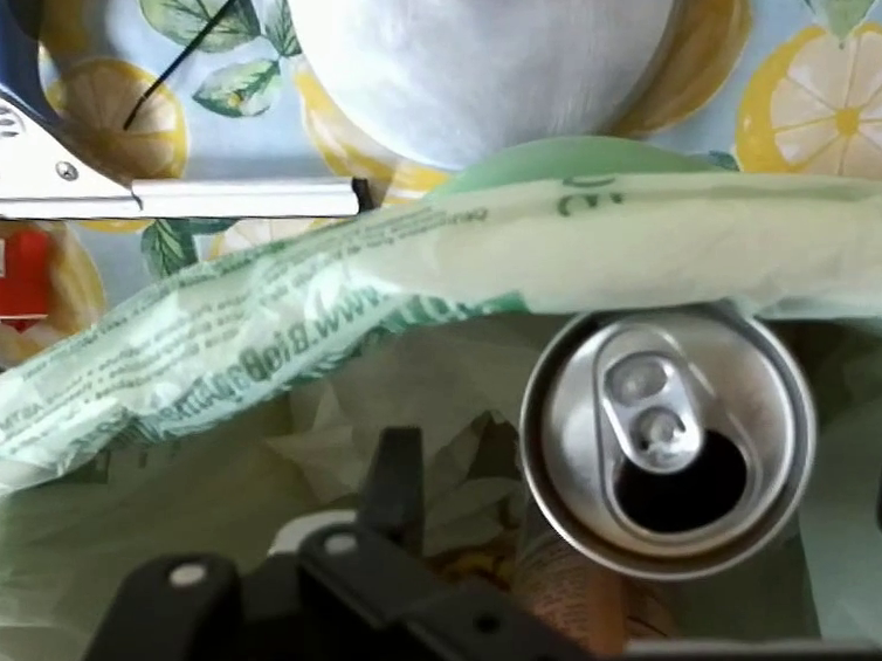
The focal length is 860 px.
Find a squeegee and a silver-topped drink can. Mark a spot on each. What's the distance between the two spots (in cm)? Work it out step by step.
Squeegee: at (47, 199), depth ~ 37.4 cm
Silver-topped drink can: at (736, 390), depth ~ 15.5 cm
Offset across the image ~ 25.0 cm
Depth offset = 37.4 - 15.5 = 21.9 cm
Straight-line distance = sqrt(offset across the image**2 + depth offset**2) = sqrt(25.0**2 + 21.9**2) = 33.2 cm
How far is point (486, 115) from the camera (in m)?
0.326
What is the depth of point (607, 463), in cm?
15.9
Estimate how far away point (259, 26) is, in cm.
35.5
